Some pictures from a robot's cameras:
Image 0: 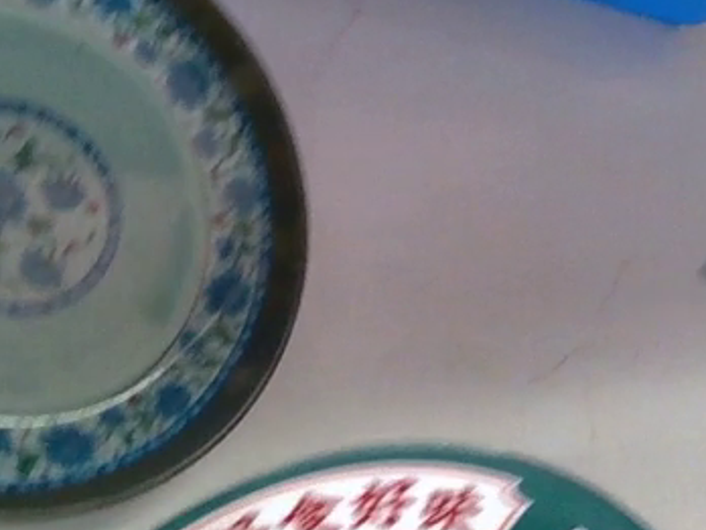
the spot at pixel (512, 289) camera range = 12.0 inches
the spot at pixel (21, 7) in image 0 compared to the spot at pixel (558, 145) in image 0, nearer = the spot at pixel (21, 7) in image 0
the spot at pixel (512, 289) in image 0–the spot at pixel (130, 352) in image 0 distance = 6.1 inches
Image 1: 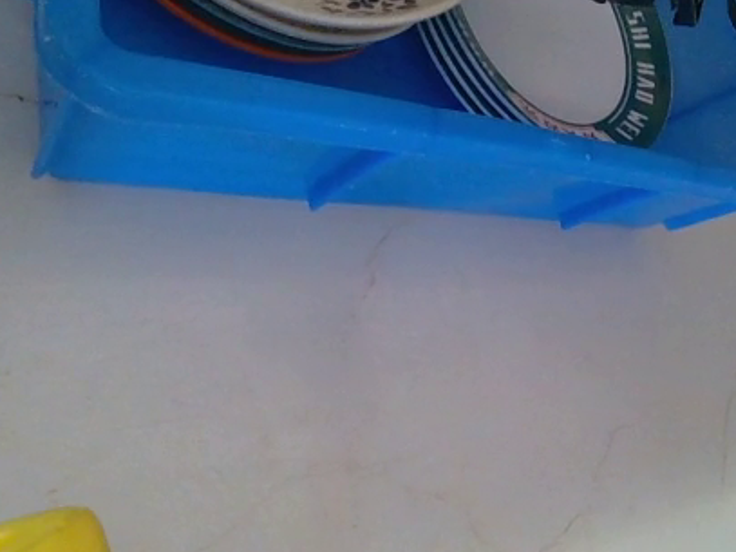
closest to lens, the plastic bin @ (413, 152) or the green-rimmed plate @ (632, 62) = the plastic bin
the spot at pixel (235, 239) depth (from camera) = 11.1 inches
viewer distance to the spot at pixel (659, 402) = 15.6 inches
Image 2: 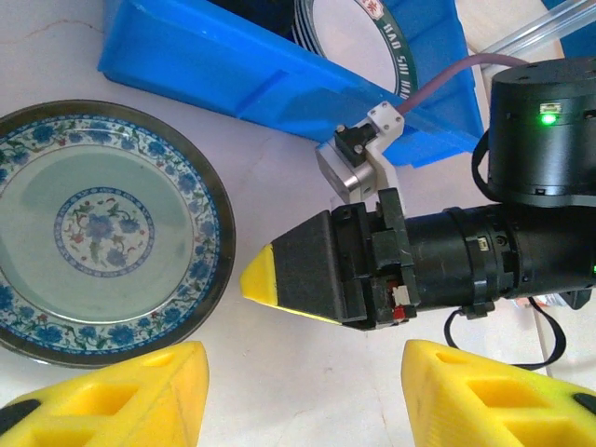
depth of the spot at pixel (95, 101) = 8.4 inches
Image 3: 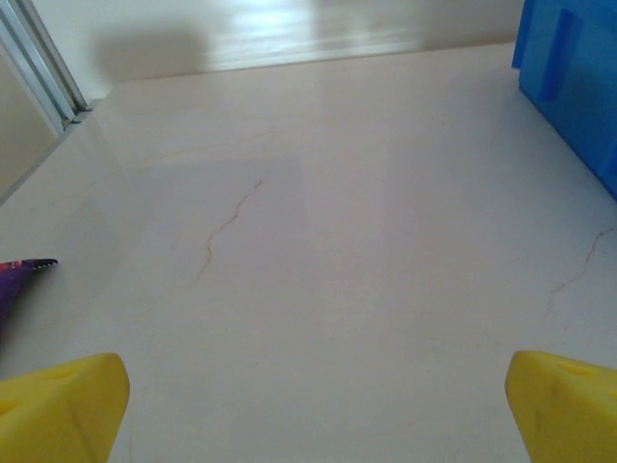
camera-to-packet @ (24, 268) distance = 8.2 inches
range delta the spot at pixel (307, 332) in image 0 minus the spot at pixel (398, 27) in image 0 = -1.6 inches
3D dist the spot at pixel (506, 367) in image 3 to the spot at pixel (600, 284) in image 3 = 2.8 inches
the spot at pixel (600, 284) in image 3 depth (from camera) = 7.1 inches
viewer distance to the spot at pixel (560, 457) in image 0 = 12.2 inches
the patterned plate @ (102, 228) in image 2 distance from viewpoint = 8.3 inches
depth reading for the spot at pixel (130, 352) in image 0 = 8.1 inches
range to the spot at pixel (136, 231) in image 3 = 9.8 inches
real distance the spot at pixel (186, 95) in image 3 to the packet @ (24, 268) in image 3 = 10.2 inches
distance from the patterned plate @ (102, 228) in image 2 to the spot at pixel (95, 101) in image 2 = 3.0 inches
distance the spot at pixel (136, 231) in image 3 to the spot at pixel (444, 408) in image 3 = 8.1 inches
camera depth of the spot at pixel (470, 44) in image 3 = 16.6 inches
